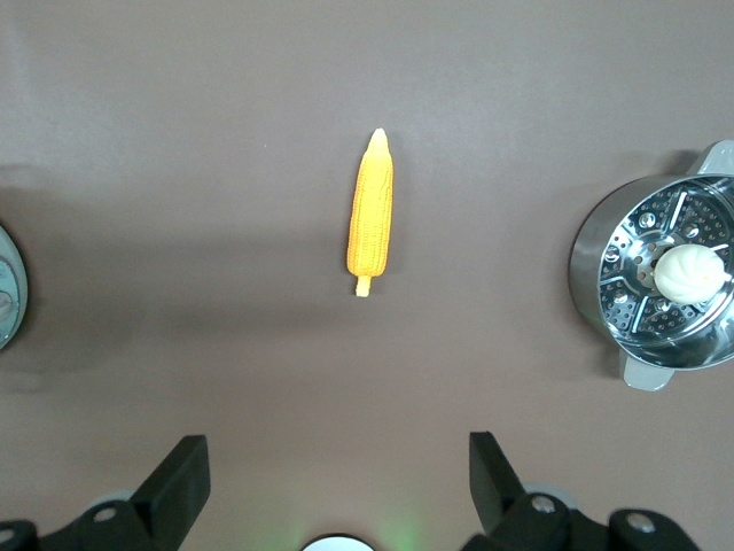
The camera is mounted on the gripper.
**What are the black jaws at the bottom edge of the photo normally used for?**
They are used for gripping and picking up objects.

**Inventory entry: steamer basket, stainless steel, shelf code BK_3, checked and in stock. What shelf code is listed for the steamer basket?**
BK_3

**Depth ordering question: point x=47, y=503 in front of point x=588, y=526 relative to the camera? Return a boolean.**
False

**I want to know how far point x=438, y=239 is from the camera. A rough figure will do.**
About 59 cm

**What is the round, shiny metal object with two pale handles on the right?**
It is a metal cooking pot with a perforated insert inside.

**From the camera's point of view, is point x=60, y=481 or the tapered yellow-orange corn cob at x=371, y=212 farther away?**
Point x=60, y=481

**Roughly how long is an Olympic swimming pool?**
An Olympic swimming pool is 50 metres long.

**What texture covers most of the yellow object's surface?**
It is covered in rows of small, bumpy kernels.

**Estimate the distance from the camera to point x=216, y=56. A rough figure will do.**
About 54 cm

